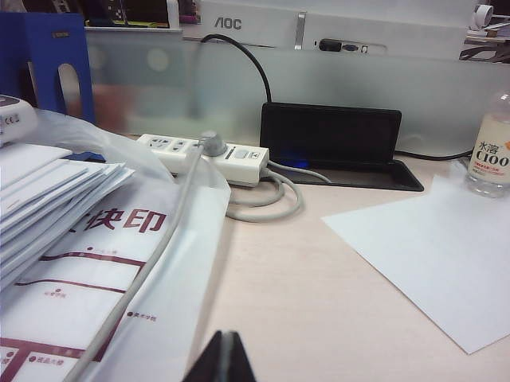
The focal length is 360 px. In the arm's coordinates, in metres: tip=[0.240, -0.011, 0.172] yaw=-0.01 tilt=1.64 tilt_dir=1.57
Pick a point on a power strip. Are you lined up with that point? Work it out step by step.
Power strip: pixel (240, 165)
Going straight down, the gripper lands: below the picture
Gap right in the picture ≈ -0.022 m
Gap up in the picture ≈ 0.372 m
Picture right, in the arm's axes = (cos(yaw), sin(yaw)) = (cos(-0.01), sin(-0.01)) = (1.000, -0.010)
Picture up, in the arm's axes = (-sin(yaw), cos(yaw)) = (0.010, 1.000)
Move = gap right × picture right + gap up × picture up = -0.022 × (1.000, -0.010) + 0.372 × (0.010, 1.000) = (-0.018, 0.372) m
New position = tip + move = (0.240, -0.011) + (-0.018, 0.372) = (0.222, 0.361) m
Distance to move = √((-0.018)² + 0.372²) = 0.372 m
Lined up (within 0.02 m)? 0.372 ≥ 0.02, so no
